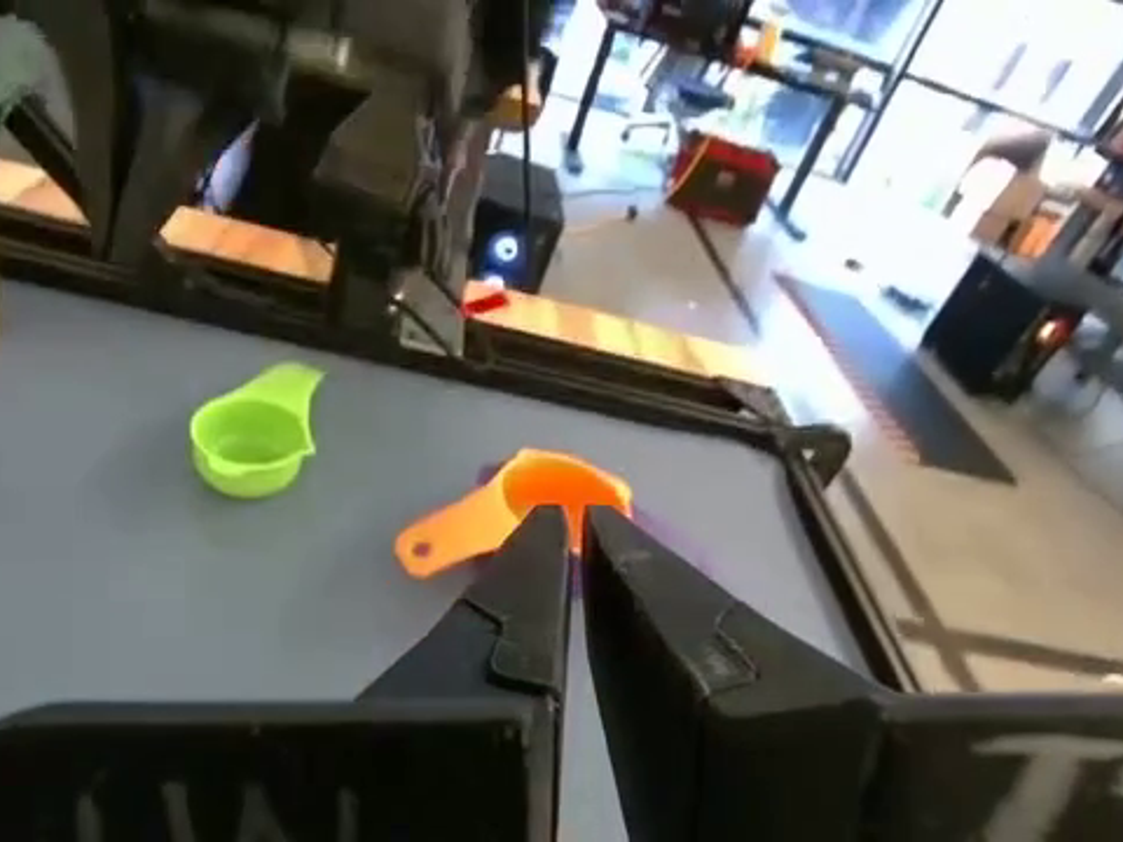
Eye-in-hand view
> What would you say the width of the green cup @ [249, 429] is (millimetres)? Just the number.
66
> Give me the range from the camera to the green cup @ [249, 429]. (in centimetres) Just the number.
46
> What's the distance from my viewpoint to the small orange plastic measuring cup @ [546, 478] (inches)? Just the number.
18
